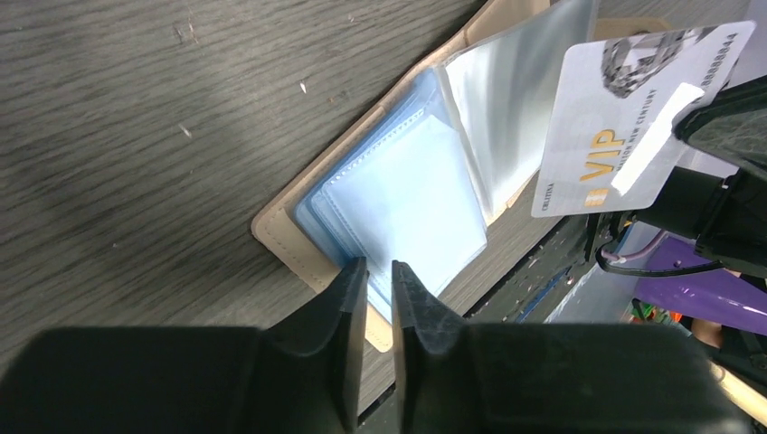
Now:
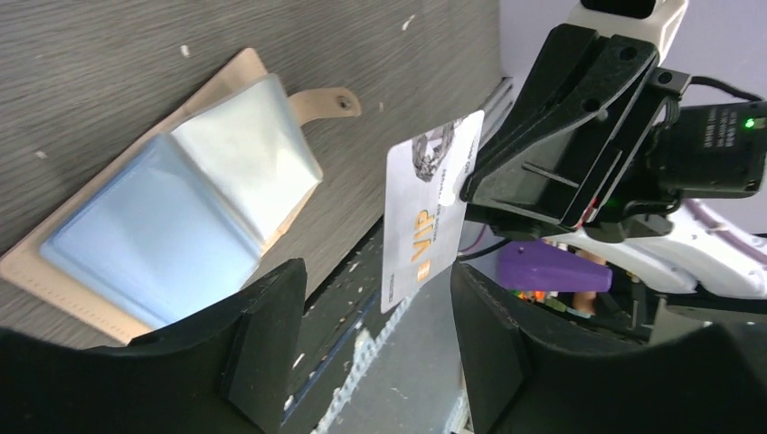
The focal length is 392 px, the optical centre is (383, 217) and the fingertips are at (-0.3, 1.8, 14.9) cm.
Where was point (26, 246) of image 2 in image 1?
[283, 203]
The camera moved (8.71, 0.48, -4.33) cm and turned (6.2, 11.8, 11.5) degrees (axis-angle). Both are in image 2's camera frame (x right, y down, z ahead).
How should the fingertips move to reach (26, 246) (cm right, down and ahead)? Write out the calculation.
Same point in image 1: (283, 203)
Lens distortion: small
Without the rotation = (283, 203) rotated by (-6.2, -11.8, -11.5) degrees = (194, 276)
Shift in x = 194 − 26 = 168 px
Pixels from centre = 194 − 383 = -189 px
Depth = (focal length × move right − pixels from centre × move ahead) / shift = (392 × 8.71 − (-189) × (-4.33)) / 168 = (3414.32 − 818.37) / 168 = 2595.95 / 168 = 15.5 cm
Right of the camera ≈ -14.3 cm
Down from the camera ≈ 1.1 cm
Offset = (right, down, depth) − fingertips = (-14.3, 1.1, 15.5) − (-0.3, 1.8, 14.9) = (-14.0, -0.7, 0.6) cm
Is that point where the fingertips would close? no
